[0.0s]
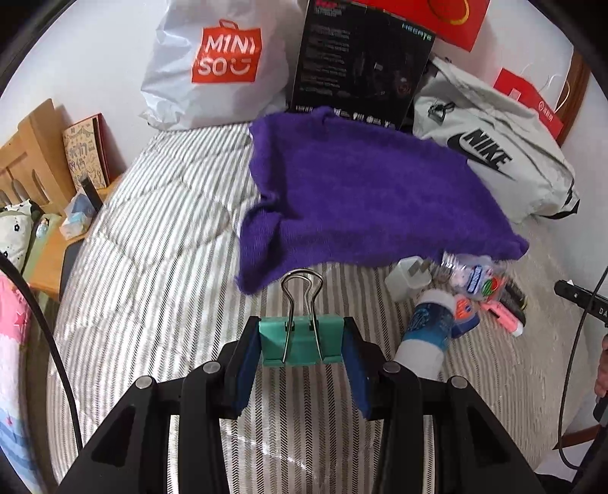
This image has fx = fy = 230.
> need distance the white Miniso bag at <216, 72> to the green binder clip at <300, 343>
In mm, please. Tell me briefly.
Close to 322 mm.
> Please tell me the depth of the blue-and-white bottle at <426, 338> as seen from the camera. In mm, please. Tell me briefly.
136 mm from the camera.
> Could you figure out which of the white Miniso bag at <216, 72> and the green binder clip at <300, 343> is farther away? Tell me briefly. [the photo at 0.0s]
The white Miniso bag is deeper.
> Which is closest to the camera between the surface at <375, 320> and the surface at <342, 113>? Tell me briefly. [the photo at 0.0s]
The closer one is the surface at <375, 320>.
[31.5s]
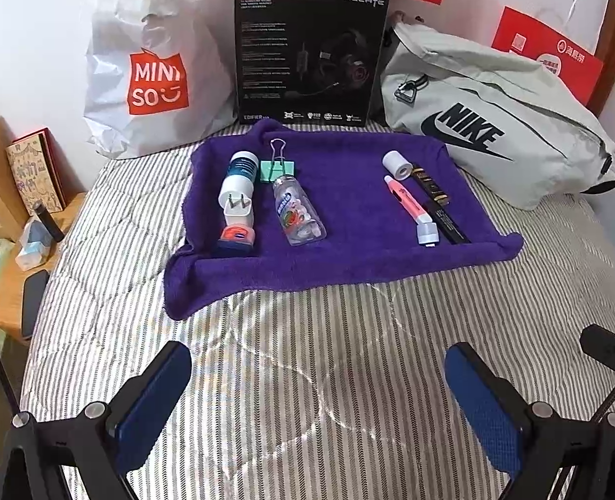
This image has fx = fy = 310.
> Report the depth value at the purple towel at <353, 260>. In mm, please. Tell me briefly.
It's 276 mm away.
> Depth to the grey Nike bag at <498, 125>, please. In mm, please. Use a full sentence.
The camera is 339 mm from the grey Nike bag at <498, 125>.
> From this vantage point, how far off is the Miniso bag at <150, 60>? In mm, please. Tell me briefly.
291 mm or so.
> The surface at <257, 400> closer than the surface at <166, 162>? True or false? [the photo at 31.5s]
True
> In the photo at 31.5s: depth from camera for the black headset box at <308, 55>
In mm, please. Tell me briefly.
Depth: 379 mm.
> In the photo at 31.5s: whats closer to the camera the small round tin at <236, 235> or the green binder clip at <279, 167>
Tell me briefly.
Looks like the small round tin.
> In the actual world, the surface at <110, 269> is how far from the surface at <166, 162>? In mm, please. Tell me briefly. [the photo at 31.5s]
They're about 189 mm apart.
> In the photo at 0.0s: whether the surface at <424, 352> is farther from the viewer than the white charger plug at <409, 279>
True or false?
False
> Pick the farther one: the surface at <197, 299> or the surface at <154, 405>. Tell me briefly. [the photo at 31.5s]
the surface at <197, 299>
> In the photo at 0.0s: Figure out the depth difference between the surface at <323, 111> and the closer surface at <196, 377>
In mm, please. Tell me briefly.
That's about 211 mm.
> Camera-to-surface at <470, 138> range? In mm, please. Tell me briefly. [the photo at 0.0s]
I'd say 283 mm.
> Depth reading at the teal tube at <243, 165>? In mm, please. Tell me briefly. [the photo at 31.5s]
Depth: 344 mm.
